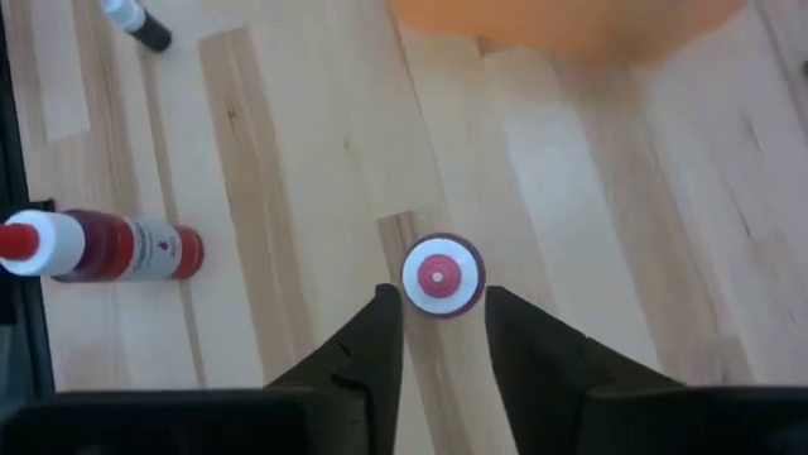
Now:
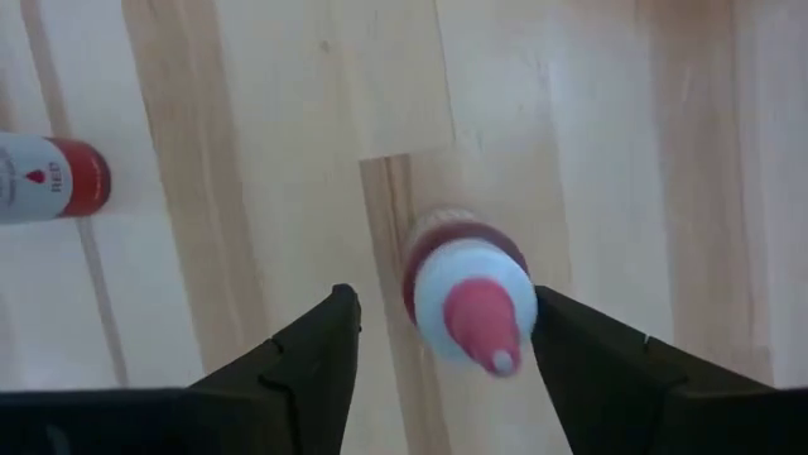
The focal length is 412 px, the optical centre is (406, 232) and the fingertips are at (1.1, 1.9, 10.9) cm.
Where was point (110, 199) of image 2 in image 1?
[202, 266]
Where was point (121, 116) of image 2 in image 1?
[212, 208]
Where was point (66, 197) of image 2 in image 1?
[177, 262]
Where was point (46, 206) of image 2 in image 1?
[165, 267]
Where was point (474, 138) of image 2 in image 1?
[459, 199]
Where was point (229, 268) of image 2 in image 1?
[285, 309]
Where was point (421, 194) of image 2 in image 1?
[423, 239]
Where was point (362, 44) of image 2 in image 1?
[373, 141]
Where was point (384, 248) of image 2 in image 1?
[400, 283]
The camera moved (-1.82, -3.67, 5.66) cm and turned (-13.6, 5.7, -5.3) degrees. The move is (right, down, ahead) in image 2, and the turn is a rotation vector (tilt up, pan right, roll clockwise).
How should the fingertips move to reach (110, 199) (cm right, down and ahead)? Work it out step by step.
Match in image 1: (202, 266)
Lens distortion: small
Without the rotation = (202, 266) rotated by (13.6, -5.7, 5.3) degrees = (147, 144)
Parallax in y = 144 − 199 = -55 px
Pixels from centre = 144 − 232 = -88 px
Depth = (focal length × move down − pixels from centre × move ahead) ÷ parallax = (412 × (-3.67) − (-88) × 5.66) ÷ (-55) = (-1512.04 − (-498.08)) ÷ (-55) = -1013.96 ÷ (-55) = 18.4 cm
Right of the camera ≈ -13.4 cm
Down from the camera ≈ -1.5 cm
Offset = (right, down, depth) − fingertips = (-13.4, -1.5, 18.4) − (1.1, 1.9, 10.9) = (-14.5, -3.4, 7.5) cm
Would closing now pinch that exact spot? no
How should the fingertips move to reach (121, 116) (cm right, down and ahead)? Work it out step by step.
Match in image 1: (212, 208)
Lens distortion: small
Without the rotation = (212, 208) rotated by (13.6, -5.7, 5.3) degrees = (156, 80)
Parallax in y = 80 − 116 = -36 px
Pixels from centre = 80 − 232 = -152 px
Depth = (focal length × move down − pixels from centre × move ahead) ÷ parallax = (412 × (-3.67) − (-152) × 5.66) ÷ (-36) = (-1512.04 − (-860.32)) ÷ (-36) = -651.72 ÷ (-36) = 18.1 cm
Right of the camera ≈ -12.7 cm
Down from the camera ≈ -5.2 cm
Offset = (right, down, depth) − fingertips = (-12.7, -5.2, 18.1) − (1.1, 1.9, 10.9) = (-13.8, -7.1, 7.2) cm
Would closing now pinch that exact spot? no
